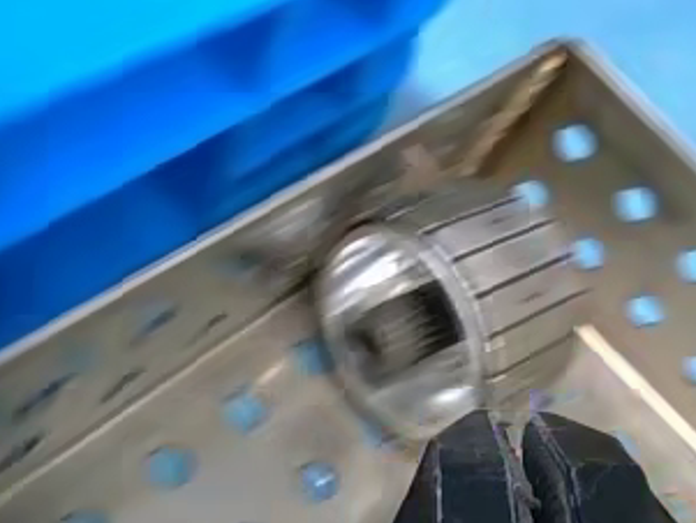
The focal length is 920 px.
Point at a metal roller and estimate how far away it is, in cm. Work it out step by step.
Position in the image: (447, 299)
Opposite edges: (331, 355), (570, 261)
Apparent span = √((570 - 331)² + (355 - 261)²) = 257 px
Real span ≈ 4.0 cm
Depth = focal length × real span / apparent span = 920 × 4.0 / 257 = 14.3 cm
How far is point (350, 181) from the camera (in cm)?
12.7
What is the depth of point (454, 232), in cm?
13.4
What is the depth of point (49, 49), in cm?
7.7
